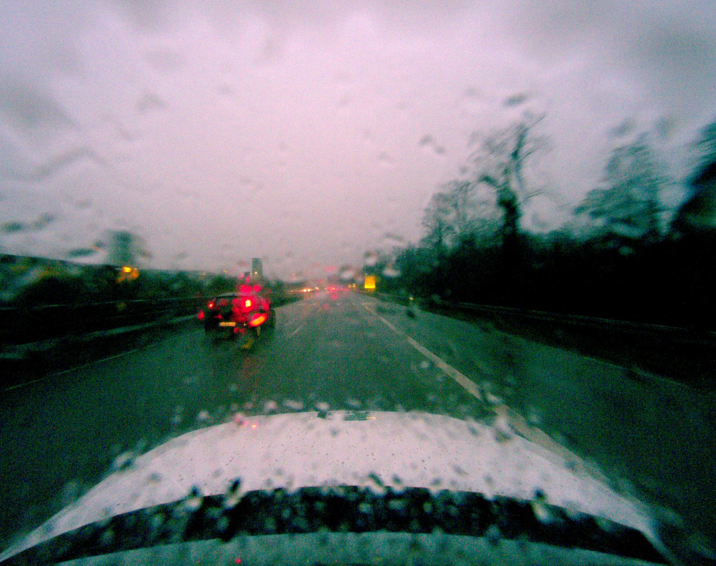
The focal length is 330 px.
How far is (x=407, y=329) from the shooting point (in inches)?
452

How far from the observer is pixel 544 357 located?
7.45m

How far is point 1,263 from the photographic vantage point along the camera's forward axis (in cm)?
3554

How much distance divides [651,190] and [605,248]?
39480 mm

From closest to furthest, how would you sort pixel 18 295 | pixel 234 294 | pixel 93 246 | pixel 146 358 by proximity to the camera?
pixel 146 358, pixel 234 294, pixel 93 246, pixel 18 295

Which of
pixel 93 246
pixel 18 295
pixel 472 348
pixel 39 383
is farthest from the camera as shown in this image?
pixel 18 295

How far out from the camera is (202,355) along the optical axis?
823 centimetres

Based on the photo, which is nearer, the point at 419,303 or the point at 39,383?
the point at 39,383

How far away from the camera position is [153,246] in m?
10.0

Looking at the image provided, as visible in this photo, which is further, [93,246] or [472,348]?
[93,246]

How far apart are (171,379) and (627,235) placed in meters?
17.3

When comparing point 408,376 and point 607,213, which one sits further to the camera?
point 607,213

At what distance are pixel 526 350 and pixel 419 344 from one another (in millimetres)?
2546

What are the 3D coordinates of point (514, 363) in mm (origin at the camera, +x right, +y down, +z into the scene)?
(3100, 1601, 6716)

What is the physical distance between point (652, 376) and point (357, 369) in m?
5.15

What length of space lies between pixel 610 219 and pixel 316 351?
187ft

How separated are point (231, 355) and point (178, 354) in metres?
1.28

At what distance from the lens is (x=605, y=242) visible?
48.3ft

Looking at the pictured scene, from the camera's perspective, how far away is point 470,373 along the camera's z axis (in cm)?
588

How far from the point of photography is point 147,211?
994cm

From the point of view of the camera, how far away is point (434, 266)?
205ft

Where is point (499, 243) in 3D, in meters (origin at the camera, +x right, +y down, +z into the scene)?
(12.21, -3.37, 29.38)

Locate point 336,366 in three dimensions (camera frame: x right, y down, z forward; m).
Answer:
(-0.46, 1.67, 6.62)
